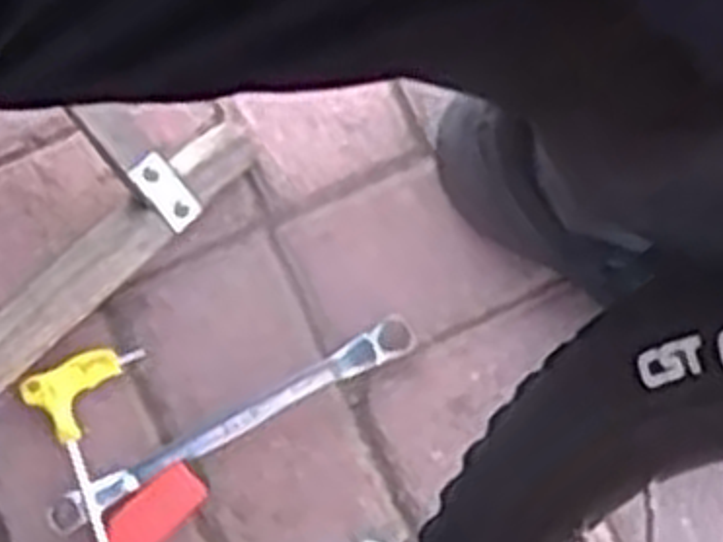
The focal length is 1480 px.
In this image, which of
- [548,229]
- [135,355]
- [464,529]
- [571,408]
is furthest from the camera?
[135,355]

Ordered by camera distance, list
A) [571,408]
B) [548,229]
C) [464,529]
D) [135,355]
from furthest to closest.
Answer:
[135,355] → [548,229] → [464,529] → [571,408]

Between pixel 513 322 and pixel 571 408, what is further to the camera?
pixel 513 322

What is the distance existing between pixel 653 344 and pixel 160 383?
1.331ft

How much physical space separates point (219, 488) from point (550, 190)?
0.798 feet

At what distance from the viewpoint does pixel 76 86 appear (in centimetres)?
51.2

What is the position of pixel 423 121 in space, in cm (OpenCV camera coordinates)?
(3.6, -8.6, 85.6)

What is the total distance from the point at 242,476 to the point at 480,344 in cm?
14.9

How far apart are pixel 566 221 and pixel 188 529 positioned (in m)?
0.262

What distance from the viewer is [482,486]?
0.602 m

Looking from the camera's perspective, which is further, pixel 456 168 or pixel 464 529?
pixel 456 168

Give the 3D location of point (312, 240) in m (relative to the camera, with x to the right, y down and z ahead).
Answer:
(-0.027, -0.017, 0.837)

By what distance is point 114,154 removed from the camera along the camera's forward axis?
798 millimetres

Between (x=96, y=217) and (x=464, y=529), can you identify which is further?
(x=96, y=217)

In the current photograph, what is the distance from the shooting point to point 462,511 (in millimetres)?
616

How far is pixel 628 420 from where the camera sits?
19.67 inches

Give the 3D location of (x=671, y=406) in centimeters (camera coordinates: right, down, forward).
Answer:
(10.0, 4.4, 47.3)

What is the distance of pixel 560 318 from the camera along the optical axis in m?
0.811

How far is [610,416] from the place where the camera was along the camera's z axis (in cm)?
50.9

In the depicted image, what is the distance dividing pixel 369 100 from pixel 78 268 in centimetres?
18.9

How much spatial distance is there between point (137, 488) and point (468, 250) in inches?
8.77

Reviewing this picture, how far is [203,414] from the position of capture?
815mm

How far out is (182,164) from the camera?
823mm
